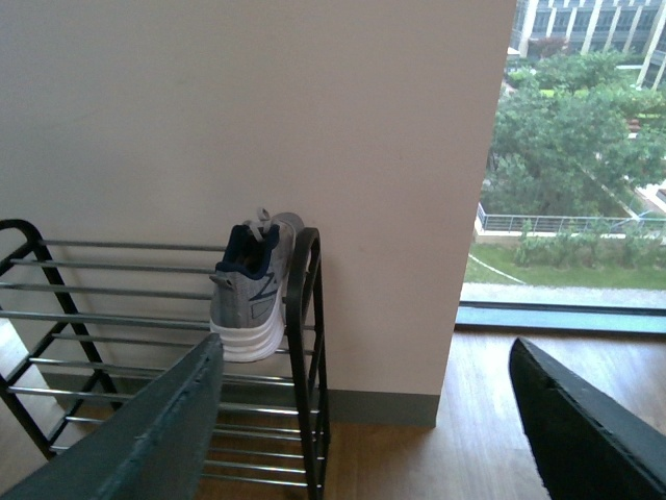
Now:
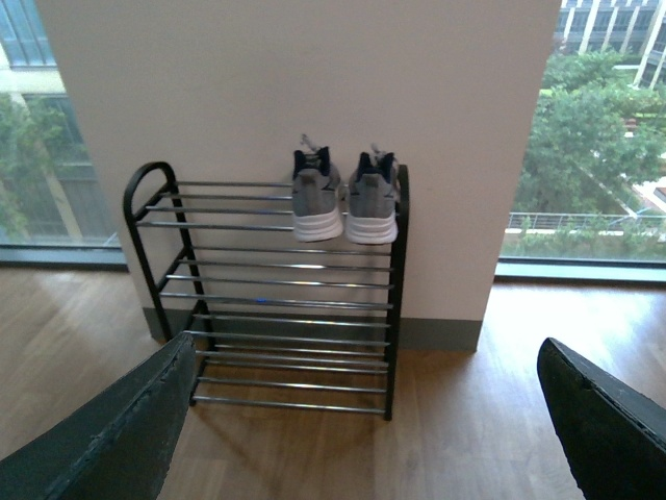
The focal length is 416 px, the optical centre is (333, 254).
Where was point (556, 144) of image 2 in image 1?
[559, 145]
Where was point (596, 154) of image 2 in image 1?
[599, 156]
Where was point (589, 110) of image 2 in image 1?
[595, 112]
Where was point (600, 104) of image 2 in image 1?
[606, 106]
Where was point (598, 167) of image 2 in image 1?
[601, 169]
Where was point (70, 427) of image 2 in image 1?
on the gripper
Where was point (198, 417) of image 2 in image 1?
hidden
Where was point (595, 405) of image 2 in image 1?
on the gripper
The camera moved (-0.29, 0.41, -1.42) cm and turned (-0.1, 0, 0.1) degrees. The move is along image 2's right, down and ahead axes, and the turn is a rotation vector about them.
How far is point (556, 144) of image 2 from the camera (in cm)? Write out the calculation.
In image 1: (559, 145)
Lens distortion: small
Without the rotation = (559, 145) rotated by (0.1, 0, -0.1) degrees = (559, 144)
Shift in x = 559 - 556 = 3 px, too small to triangulate
Depth ≈ 117.5 cm
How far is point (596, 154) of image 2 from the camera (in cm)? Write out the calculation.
In image 1: (599, 156)
Lens distortion: small
Without the rotation = (599, 156) rotated by (0.1, 0, -0.1) degrees = (599, 155)
Shift in x = 599 - 596 = 3 px, too small to triangulate
Depth ≈ 117.9 cm
